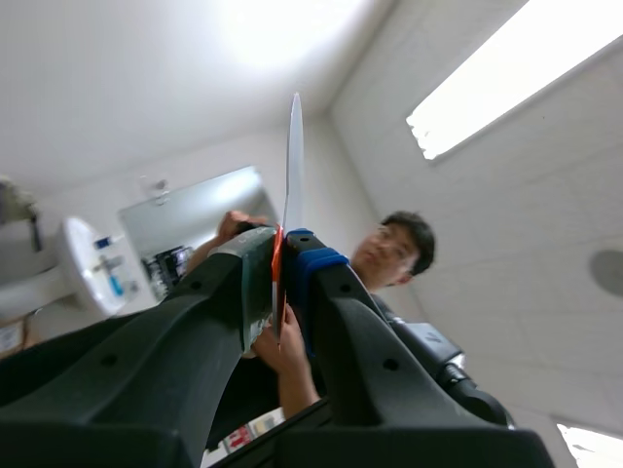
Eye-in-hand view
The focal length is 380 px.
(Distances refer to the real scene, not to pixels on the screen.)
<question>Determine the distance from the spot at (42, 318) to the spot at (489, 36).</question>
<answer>Roughly 2.56 metres</answer>
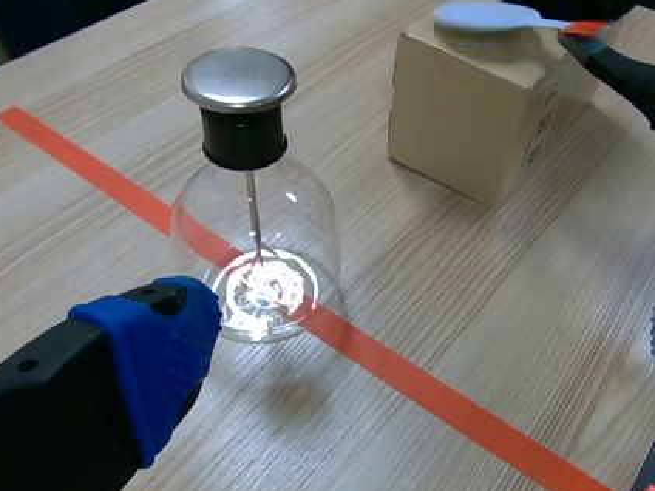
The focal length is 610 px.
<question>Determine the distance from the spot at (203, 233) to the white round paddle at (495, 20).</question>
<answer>Roughly 0.23 metres</answer>
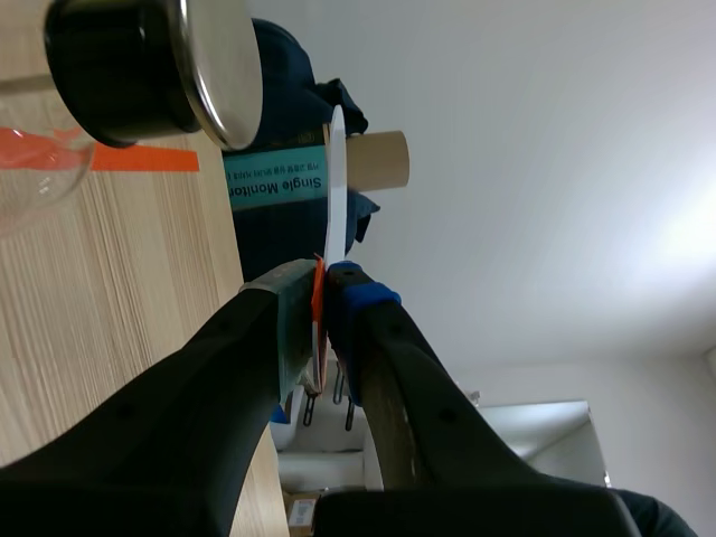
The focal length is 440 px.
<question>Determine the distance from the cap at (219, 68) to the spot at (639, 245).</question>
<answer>Roughly 1.74 metres</answer>
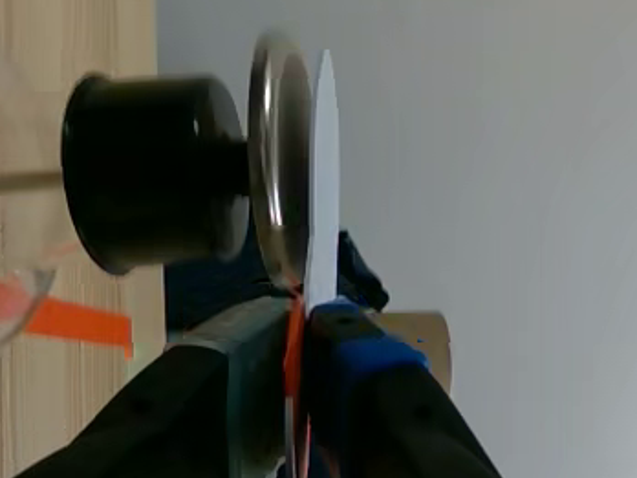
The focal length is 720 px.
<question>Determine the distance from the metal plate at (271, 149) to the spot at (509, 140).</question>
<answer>Roughly 0.95 metres</answer>
